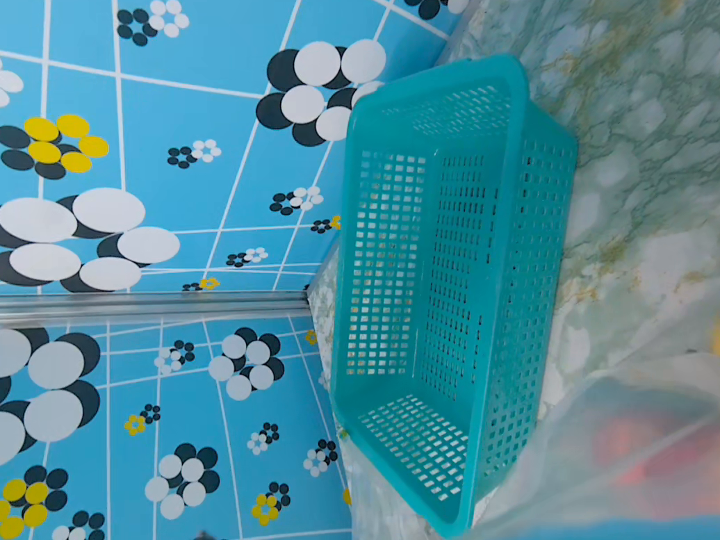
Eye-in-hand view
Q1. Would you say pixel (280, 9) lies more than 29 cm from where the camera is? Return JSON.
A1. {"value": true}

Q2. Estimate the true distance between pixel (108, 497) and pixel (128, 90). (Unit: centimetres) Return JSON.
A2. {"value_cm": 54.3}

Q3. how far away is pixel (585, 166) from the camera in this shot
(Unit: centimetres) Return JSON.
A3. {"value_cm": 39.1}

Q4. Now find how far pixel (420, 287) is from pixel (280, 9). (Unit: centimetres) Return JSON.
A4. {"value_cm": 32.6}

